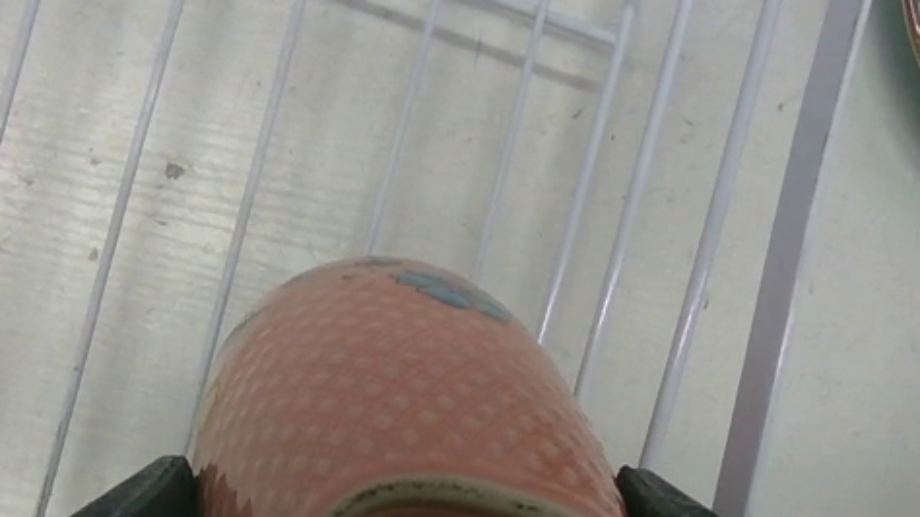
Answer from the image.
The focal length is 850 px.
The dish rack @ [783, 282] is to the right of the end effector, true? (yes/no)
Yes.
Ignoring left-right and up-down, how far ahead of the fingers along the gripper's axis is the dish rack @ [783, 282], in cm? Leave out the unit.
2.6
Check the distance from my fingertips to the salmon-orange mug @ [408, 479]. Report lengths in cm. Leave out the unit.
4.6
